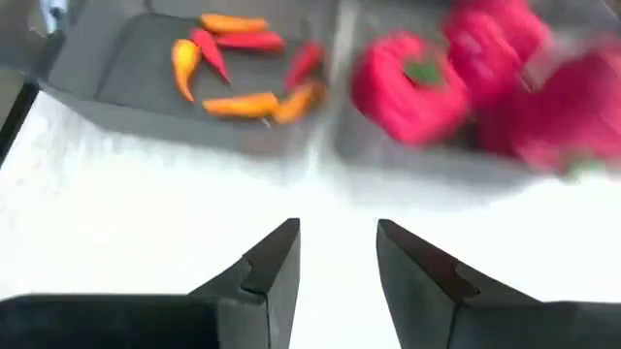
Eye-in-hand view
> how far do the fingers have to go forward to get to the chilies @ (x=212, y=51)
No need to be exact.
Approximately 19 centimeters
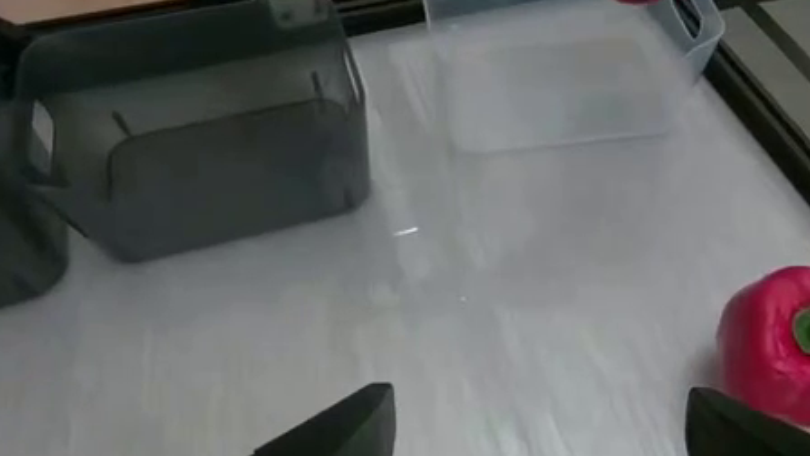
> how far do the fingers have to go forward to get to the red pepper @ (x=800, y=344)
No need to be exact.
Approximately 16 centimeters
